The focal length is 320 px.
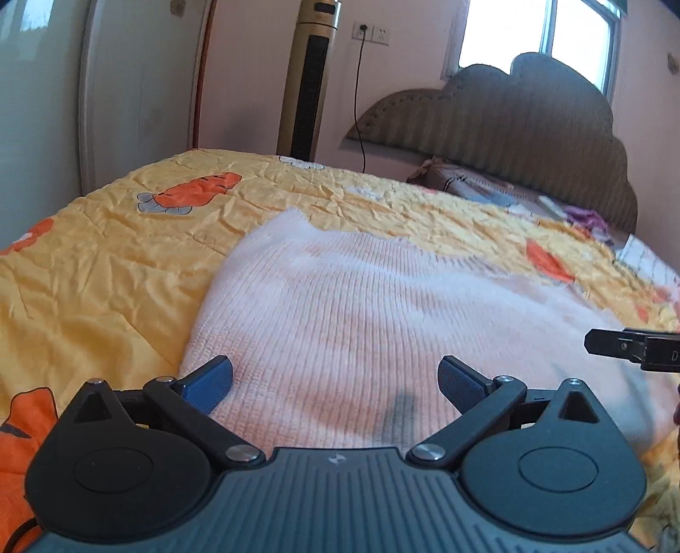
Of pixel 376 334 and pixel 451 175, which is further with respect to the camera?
pixel 451 175

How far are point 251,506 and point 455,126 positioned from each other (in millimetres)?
1541

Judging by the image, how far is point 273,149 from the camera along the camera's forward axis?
1362 millimetres

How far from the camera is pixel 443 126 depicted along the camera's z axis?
1267 millimetres

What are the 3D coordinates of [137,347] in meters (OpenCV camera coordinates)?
(-0.126, 0.041, 0.171)

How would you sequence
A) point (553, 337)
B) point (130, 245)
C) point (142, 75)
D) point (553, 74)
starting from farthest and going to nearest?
point (553, 74)
point (142, 75)
point (130, 245)
point (553, 337)

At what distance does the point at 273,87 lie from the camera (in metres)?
1.21

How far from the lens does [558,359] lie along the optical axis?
21.6cm

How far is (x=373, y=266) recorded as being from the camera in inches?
11.14

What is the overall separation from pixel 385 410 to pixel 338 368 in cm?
3.5

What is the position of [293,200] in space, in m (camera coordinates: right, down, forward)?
(-0.062, -0.119, 0.452)

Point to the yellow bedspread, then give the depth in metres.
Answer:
[106, 264], 0.238 metres

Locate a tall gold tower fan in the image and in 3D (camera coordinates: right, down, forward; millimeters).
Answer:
[310, 81], at (-78, -603, 813)

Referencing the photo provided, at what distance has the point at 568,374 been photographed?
20.3 centimetres

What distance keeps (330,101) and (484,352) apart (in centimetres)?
133.4

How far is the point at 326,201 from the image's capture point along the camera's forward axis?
18.70 inches

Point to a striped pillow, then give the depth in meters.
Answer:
(475, 187), 1.002 meters

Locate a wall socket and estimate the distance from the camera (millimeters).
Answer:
[374,31], 1065 millimeters

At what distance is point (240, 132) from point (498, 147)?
1.23 m

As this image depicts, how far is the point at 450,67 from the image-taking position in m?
1.15

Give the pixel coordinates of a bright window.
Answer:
(540, 38)

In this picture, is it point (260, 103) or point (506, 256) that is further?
point (260, 103)
